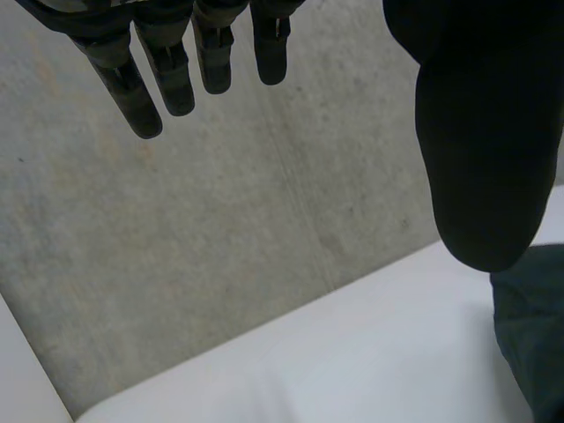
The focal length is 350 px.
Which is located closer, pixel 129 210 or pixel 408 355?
pixel 408 355

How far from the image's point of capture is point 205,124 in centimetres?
65.7

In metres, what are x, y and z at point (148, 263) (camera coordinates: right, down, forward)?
(-0.256, 0.093, 0.659)

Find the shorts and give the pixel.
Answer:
(534,336)

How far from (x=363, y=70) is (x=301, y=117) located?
168 mm

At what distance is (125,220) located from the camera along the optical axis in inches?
25.24

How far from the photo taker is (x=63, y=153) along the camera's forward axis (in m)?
0.605

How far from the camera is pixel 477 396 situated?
0.378 metres

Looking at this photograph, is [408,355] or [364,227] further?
[364,227]

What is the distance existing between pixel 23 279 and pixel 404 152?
0.790 metres

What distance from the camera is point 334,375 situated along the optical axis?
49.5cm

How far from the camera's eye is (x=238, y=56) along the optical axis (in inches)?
25.87

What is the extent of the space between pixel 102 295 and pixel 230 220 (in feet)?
0.907

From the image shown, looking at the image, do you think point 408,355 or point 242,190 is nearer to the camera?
point 408,355

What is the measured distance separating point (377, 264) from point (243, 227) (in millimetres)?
314

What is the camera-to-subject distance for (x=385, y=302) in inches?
24.87

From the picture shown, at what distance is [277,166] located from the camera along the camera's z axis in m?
0.698

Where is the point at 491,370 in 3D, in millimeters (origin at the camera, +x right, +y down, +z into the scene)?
(246, 184, 404)
